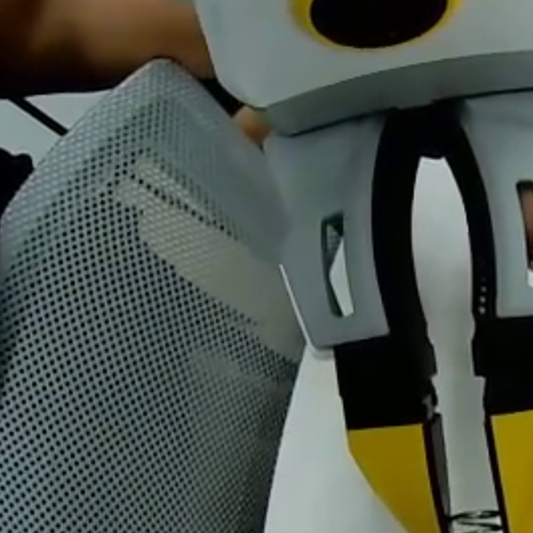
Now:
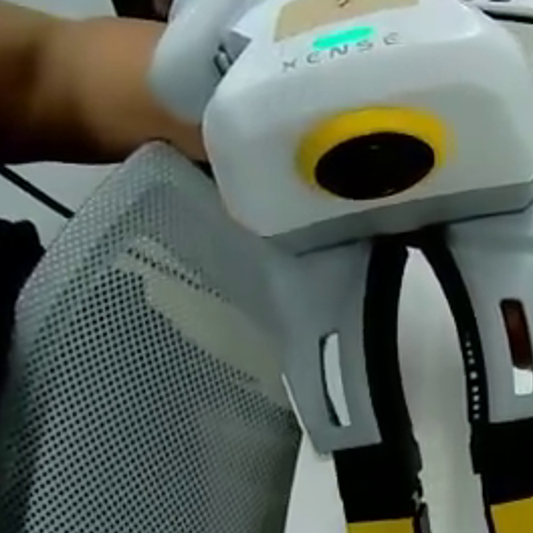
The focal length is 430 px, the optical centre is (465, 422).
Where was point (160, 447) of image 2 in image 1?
[144, 382]
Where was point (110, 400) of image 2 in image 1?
[92, 329]
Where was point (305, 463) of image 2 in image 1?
[300, 402]
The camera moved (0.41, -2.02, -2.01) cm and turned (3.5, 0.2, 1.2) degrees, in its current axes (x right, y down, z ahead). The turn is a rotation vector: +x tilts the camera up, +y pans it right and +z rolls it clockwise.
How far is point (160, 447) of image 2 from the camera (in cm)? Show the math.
Match in image 1: (144, 382)
Lens distortion: too large to triangulate
Depth by eye ≈ 19.1 cm
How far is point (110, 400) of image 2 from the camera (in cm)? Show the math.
Match in image 1: (92, 329)
Lens distortion: too large to triangulate
Depth by eye ≈ 16.1 cm
